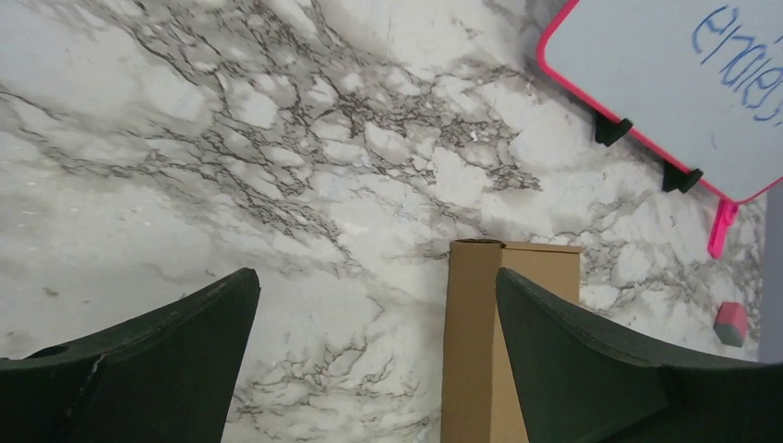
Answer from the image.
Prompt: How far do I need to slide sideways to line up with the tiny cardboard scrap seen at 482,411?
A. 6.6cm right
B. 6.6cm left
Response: A

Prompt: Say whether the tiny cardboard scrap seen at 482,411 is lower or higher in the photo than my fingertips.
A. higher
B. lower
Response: B

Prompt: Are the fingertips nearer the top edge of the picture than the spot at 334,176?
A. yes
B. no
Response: B

